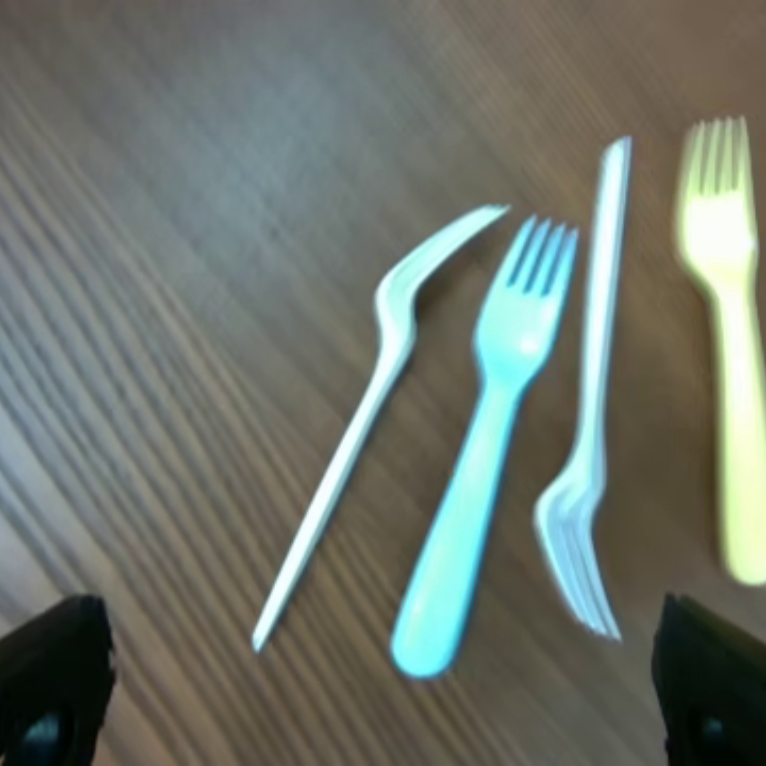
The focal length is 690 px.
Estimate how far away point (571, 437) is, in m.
0.244
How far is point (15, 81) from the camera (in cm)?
23.2
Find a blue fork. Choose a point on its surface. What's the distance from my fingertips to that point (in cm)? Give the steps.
Where the fingertips would meet: pixel (379, 629), depth ≈ 9.5 cm
Blue fork: pixel (520, 315), depth ≈ 24.0 cm
Forward = object depth - fingertip depth = 24.0 - 9.5 = 14.5 cm
Right of the fingertips ≈ 4.7 cm
Down from the fingertips ≈ -5.8 cm
Distance = √(forward² + right² + down²) = √(14.5² + 4.7² + (-5.8)²) = 16.3 cm
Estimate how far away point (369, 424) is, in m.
0.239
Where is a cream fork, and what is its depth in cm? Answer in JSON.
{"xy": [396, 290], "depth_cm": 23.7}
